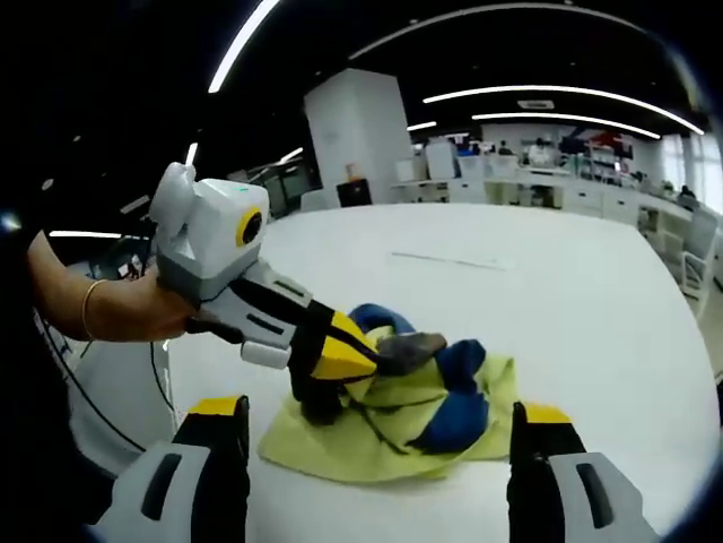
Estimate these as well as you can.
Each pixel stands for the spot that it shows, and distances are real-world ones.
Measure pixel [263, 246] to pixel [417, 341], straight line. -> Approx. 1.085 m.
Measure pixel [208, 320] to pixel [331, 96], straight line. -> Approx. 3.504 m.
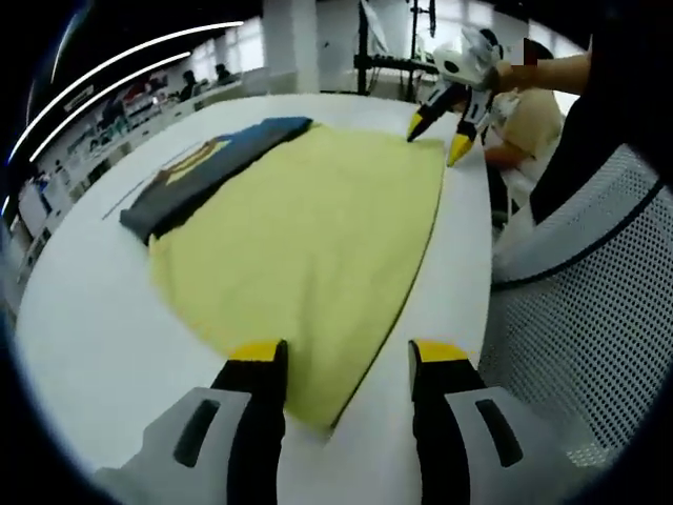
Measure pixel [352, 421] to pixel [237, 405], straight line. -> Approx. 0.072 m.
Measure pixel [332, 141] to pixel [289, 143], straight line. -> Approx. 0.068 m.
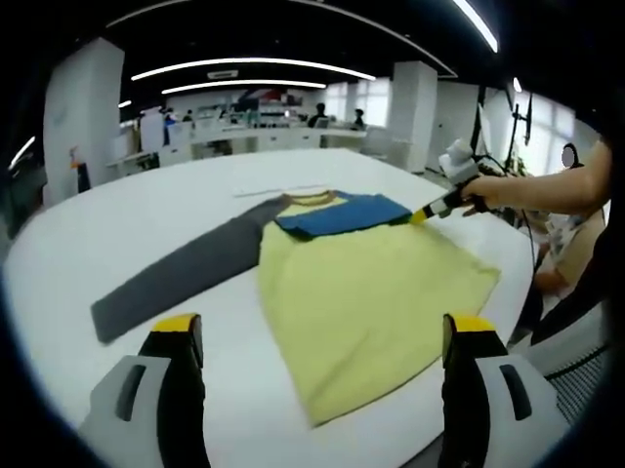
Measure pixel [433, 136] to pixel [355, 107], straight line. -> Approx. 2.543 m.
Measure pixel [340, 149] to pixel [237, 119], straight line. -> Approx. 5.495 m.
